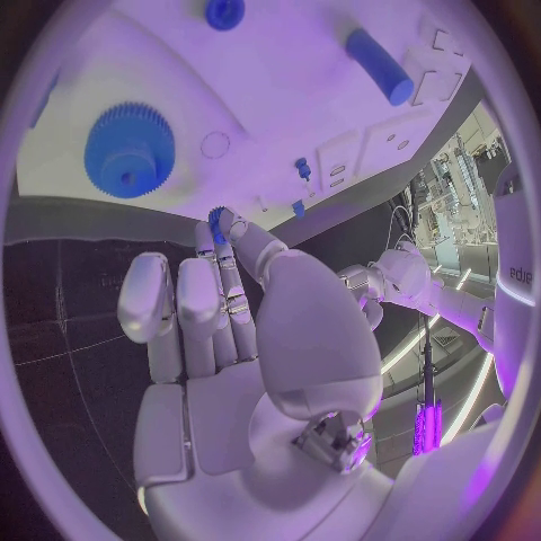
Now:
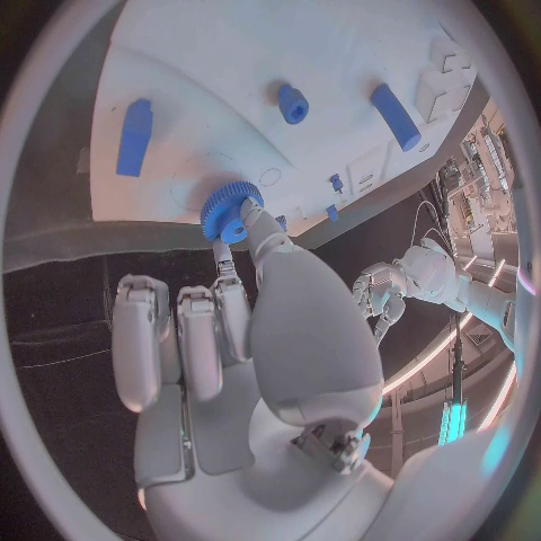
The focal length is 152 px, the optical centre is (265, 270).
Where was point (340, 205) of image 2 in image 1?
[308, 202]
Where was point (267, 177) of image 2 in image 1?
[211, 145]
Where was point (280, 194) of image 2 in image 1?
[232, 174]
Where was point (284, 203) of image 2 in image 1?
[239, 188]
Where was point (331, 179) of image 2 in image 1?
[298, 164]
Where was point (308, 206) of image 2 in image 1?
[270, 197]
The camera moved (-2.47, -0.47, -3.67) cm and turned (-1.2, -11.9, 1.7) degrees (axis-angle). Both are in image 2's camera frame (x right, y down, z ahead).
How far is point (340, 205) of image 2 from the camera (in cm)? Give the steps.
Match in image 1: (308, 202)
Lens distortion: too large to triangulate
Depth by eye ~ 29.9 cm
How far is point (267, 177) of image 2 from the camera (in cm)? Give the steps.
Match in image 1: (211, 145)
Lens distortion: too large to triangulate
Depth by eye ~ 14.2 cm
